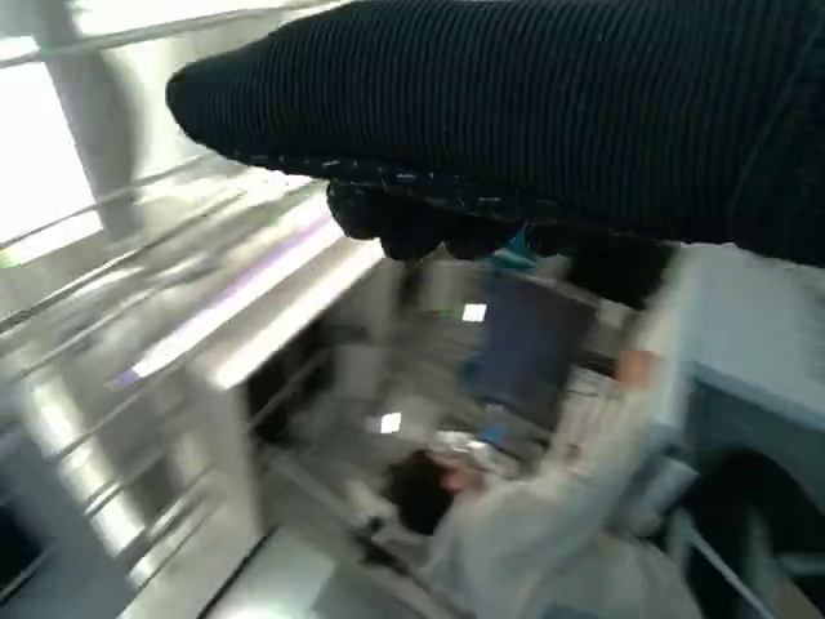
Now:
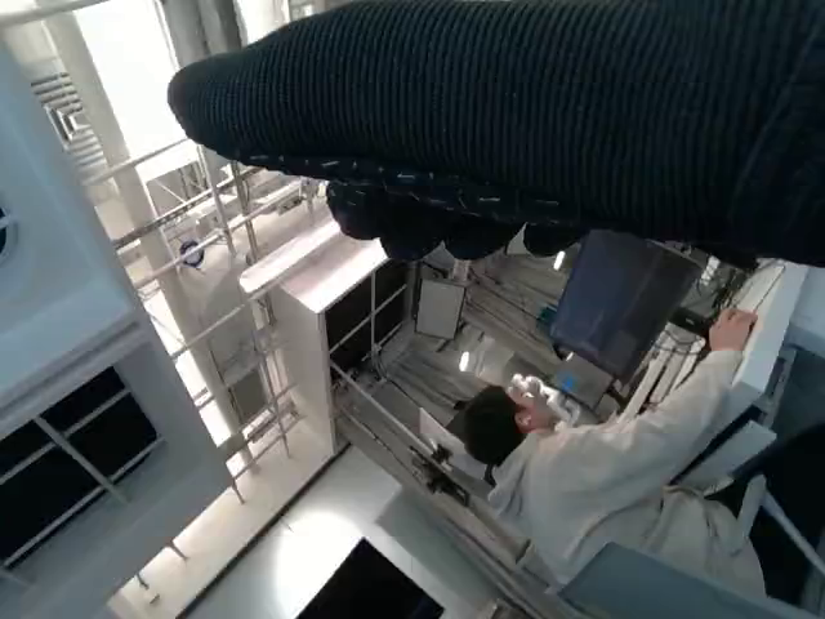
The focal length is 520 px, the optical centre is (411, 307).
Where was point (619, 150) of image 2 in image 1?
on the gripper
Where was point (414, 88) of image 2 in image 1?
on the gripper
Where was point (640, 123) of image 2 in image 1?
on the gripper
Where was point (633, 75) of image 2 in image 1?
on the gripper
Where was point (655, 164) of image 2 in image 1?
on the gripper
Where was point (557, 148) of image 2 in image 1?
on the gripper
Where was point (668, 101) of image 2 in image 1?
on the gripper
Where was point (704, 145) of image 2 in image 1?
on the gripper
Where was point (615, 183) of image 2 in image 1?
on the gripper
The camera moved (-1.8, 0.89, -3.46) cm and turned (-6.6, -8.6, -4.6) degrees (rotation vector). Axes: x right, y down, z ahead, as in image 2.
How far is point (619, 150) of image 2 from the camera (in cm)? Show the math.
Match in image 1: it moves with the camera, so can't triangulate
Depth by eye ≈ 6.0 cm
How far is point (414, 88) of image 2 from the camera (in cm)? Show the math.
Match in image 1: it moves with the camera, so can't triangulate
Depth by eye ≈ 6.7 cm
